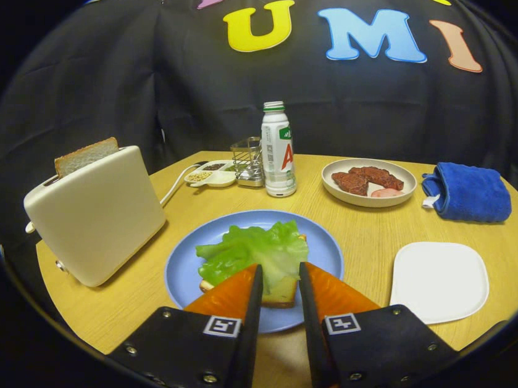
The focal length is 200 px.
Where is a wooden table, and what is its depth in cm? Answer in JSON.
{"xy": [359, 227], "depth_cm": 29.0}
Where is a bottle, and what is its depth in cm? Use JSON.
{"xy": [278, 150], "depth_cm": 37.3}
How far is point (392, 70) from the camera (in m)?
0.485
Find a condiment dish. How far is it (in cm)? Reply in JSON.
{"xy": [210, 174], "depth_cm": 51.0}
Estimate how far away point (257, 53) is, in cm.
62.5
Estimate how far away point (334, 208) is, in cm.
35.2
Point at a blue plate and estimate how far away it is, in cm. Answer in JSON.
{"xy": [180, 264], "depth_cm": 20.2}
